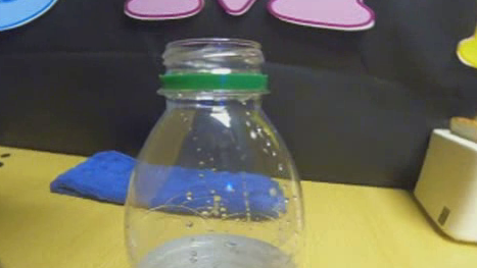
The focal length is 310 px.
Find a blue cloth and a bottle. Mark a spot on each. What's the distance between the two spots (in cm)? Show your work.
Blue cloth: pixel (97, 180), depth ≈ 43.7 cm
Bottle: pixel (216, 209), depth ≈ 9.4 cm
Difference in the image plane ≈ 17.4 cm
Depth difference = 43.7 - 9.4 = 34.3 cm
Straight-line distance = sqrt(difference in the image plane^2 + depth difference^2) = sqrt(17.4^2 + 34.3^2) = 38.5 cm
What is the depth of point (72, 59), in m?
0.468
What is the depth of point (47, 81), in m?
0.500
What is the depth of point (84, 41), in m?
0.444
